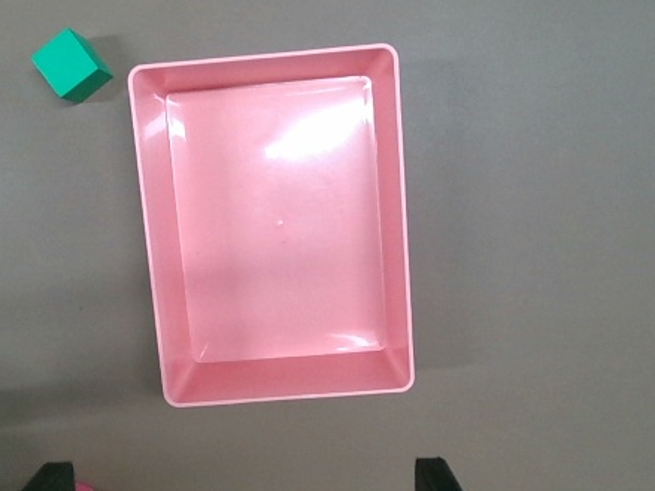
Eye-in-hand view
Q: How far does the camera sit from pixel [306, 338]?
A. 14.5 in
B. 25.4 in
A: B. 25.4 in
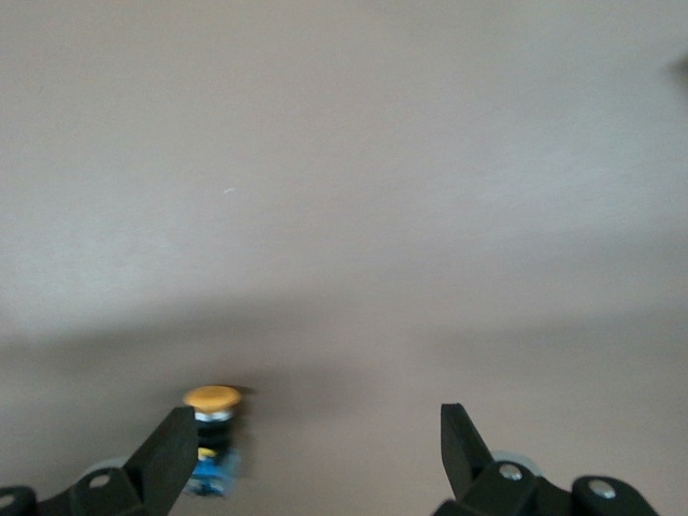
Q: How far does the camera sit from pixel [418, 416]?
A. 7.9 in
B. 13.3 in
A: B. 13.3 in
